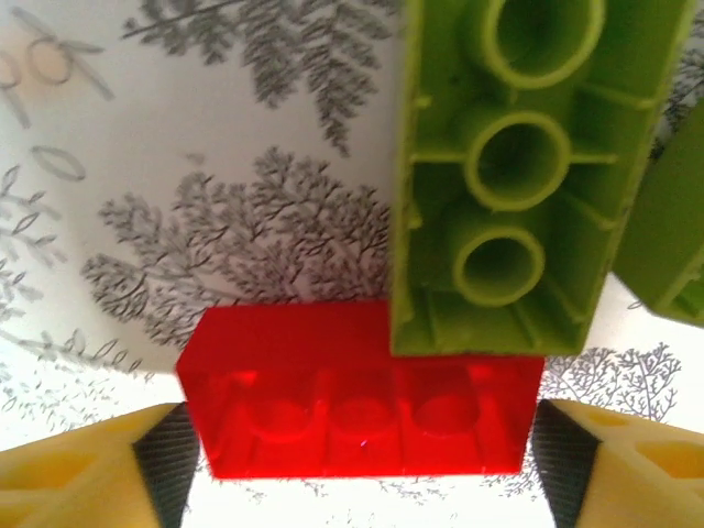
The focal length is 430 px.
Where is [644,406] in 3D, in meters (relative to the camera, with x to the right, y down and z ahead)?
(0.074, 0.036, 0.109)

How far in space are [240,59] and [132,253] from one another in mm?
46

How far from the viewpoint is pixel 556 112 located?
65mm

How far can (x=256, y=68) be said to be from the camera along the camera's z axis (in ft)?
0.234

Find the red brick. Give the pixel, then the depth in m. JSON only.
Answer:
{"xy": [363, 396], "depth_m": 0.078}

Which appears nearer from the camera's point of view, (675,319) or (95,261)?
(675,319)

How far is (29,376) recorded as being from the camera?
10.7 cm

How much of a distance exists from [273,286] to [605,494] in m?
0.071

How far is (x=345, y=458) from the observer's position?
8.7 cm

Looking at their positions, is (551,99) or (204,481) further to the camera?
(204,481)

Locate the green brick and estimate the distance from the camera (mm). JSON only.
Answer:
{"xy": [506, 176], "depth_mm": 64}

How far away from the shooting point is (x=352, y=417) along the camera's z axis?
81mm

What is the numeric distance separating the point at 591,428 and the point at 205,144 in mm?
85

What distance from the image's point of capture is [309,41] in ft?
0.227

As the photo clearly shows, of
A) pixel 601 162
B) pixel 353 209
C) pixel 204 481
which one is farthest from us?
pixel 204 481

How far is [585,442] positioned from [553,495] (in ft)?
0.066

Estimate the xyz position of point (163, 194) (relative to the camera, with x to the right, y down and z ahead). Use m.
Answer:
(-0.037, -0.014, 0.082)

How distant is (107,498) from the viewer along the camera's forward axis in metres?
0.064

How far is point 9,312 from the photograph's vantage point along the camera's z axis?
0.318 ft
